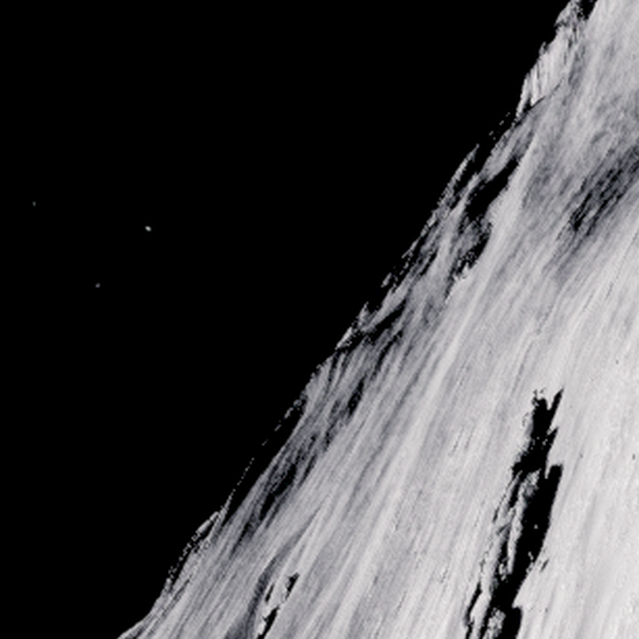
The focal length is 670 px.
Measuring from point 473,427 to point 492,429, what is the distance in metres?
5.19

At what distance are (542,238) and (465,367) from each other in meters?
14.7

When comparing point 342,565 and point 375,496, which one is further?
point 375,496

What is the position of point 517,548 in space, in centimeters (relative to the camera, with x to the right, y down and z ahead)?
(331, 369, 1093)

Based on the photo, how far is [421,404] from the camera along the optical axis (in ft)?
265

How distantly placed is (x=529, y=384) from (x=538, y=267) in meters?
19.5

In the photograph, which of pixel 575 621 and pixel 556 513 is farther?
pixel 556 513

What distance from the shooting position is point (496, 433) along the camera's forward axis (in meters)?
27.5

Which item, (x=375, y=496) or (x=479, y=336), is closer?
(x=479, y=336)

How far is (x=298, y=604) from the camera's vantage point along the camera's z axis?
78829 mm

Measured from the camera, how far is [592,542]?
719 cm

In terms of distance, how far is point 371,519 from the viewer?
67622 millimetres

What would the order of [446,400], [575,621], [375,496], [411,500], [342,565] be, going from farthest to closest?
[375,496], [342,565], [446,400], [411,500], [575,621]

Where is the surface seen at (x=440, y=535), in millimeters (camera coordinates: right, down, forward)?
(5747, 9572, 30759)

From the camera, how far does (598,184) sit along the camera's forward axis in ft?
151

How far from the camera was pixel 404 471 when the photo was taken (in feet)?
181

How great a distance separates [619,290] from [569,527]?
804cm

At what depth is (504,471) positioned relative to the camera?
22255 millimetres

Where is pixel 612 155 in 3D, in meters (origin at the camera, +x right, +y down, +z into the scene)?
(24.70, -13.72, 51.03)

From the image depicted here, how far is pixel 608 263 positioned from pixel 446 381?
37.8 metres

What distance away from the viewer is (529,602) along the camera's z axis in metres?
9.66

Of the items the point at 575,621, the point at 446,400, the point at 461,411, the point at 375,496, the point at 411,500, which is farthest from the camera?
the point at 375,496

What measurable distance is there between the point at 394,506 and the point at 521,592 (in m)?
40.0
